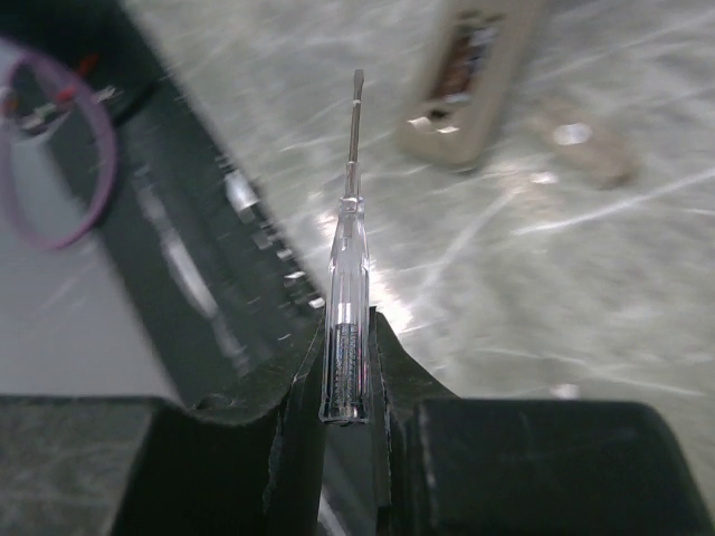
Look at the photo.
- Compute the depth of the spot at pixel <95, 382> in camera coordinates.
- Approximately 0.311 m.
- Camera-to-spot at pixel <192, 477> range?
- Approximately 0.040 m.
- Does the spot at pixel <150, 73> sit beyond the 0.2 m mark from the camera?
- Yes.
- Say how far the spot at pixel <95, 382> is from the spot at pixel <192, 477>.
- Approximately 0.329 m.
